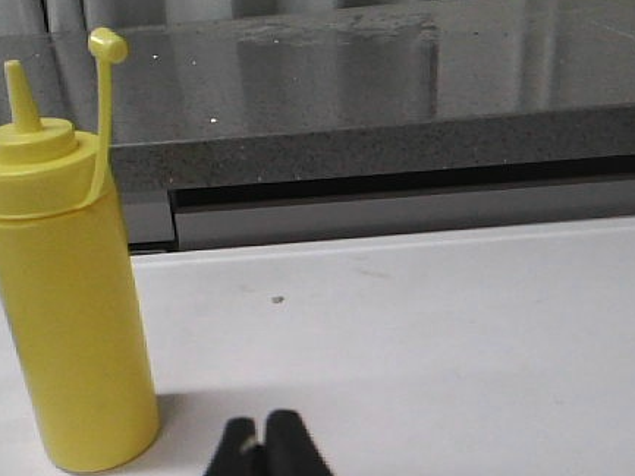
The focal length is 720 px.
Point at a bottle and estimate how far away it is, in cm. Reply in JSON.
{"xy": [40, 182], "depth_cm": 30.0}
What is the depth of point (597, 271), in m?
0.511
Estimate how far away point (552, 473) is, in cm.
34.9
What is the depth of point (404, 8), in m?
1.016
